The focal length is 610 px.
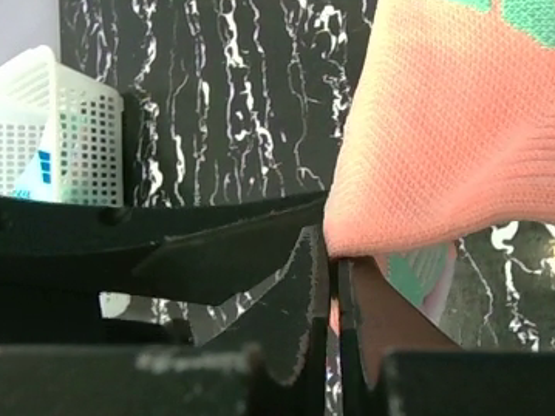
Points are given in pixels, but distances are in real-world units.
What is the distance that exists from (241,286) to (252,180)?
36.9 centimetres

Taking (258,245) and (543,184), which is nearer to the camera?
(543,184)

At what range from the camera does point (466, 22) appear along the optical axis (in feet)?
0.410

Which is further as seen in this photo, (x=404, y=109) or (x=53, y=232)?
(x=53, y=232)

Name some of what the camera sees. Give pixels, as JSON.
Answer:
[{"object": "basket", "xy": [45, 130]}]

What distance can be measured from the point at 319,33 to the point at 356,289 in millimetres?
456

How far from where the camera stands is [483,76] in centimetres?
12.3

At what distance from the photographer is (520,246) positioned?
0.391 meters

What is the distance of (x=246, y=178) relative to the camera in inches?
23.65

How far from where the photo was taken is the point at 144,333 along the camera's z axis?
0.773ft

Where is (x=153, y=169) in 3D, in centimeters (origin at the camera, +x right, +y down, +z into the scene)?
(-14.3, -4.6, 72.5)

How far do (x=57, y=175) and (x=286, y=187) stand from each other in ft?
0.892

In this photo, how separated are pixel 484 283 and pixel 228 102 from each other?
1.073 feet

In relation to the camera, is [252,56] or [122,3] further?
[122,3]

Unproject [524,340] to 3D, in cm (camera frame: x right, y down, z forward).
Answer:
(16.3, 8.8, 39.1)

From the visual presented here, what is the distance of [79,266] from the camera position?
0.621 ft

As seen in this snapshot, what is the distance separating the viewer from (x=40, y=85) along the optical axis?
2.639ft

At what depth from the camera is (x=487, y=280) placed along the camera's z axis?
1.343 ft
